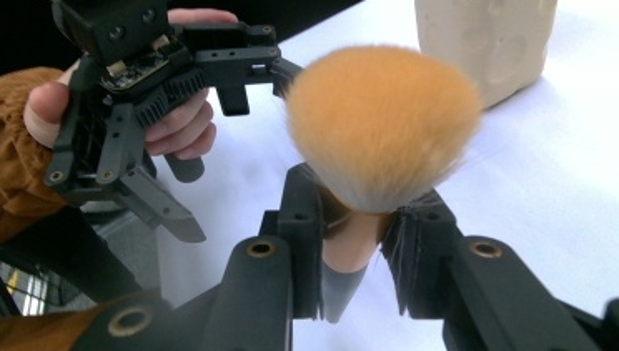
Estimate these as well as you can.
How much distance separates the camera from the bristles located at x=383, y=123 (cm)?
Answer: ~6.3 centimeters
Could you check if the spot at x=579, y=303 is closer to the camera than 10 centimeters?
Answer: no
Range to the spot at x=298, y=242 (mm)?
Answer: ~75 millimeters
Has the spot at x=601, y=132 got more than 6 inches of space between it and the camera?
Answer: yes
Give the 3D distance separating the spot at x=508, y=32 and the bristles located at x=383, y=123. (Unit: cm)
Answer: ~24.1 centimeters
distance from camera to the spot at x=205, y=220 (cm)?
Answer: ~33.2 centimeters
